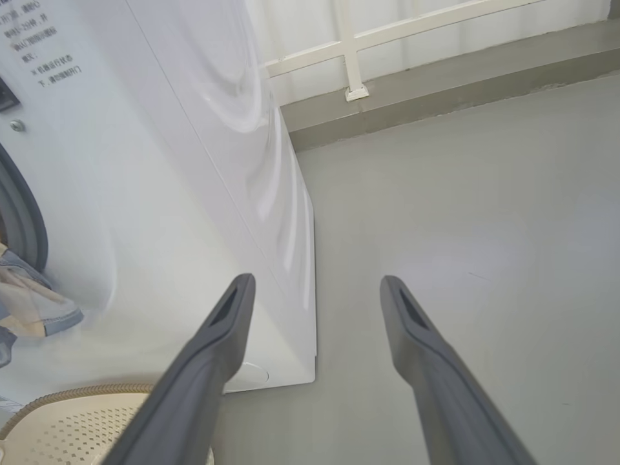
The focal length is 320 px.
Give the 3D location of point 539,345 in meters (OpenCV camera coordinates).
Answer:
(0.283, 0.140, 0.387)

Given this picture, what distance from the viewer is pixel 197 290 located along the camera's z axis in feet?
0.950

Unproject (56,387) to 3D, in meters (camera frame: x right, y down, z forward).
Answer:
(-0.370, 0.228, 0.453)

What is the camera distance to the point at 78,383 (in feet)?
1.461

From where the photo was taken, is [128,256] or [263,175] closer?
[128,256]

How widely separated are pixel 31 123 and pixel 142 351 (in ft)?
0.902

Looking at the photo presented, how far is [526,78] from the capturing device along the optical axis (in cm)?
72.9

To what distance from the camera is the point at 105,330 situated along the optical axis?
34.0 centimetres

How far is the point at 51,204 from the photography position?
0.813 ft

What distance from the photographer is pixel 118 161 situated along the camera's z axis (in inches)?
7.77

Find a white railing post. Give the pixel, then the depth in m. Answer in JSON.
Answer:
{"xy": [353, 90], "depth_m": 0.829}

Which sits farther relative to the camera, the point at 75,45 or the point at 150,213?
the point at 150,213

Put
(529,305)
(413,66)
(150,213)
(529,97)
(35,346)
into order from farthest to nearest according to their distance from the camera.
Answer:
(413,66) > (529,97) > (529,305) > (35,346) > (150,213)

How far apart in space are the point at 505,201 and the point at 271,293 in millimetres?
457

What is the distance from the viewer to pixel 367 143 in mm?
775

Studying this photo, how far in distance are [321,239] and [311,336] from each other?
219 millimetres

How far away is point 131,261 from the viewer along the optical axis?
26.1 centimetres

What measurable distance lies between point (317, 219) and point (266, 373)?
331mm
